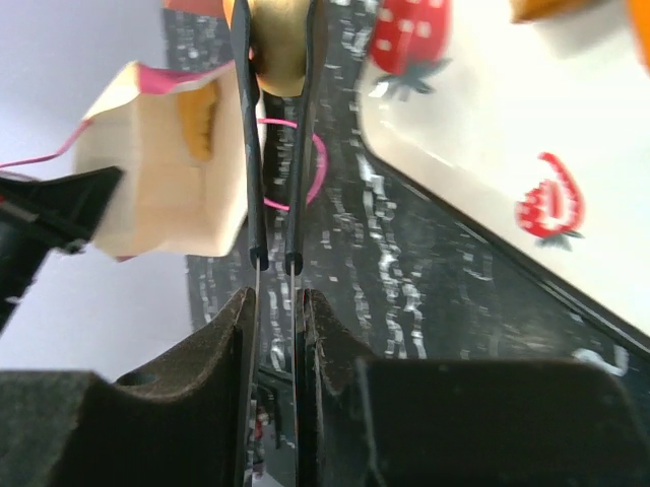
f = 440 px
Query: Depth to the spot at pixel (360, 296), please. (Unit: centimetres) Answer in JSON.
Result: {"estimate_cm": 34.7}
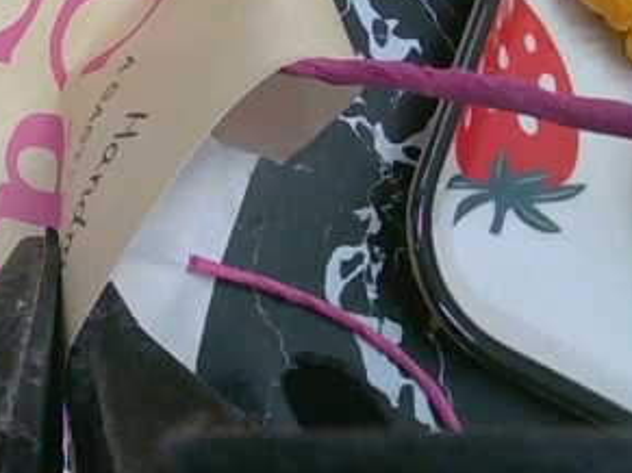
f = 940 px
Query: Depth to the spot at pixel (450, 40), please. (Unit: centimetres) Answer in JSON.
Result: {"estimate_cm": 33.9}
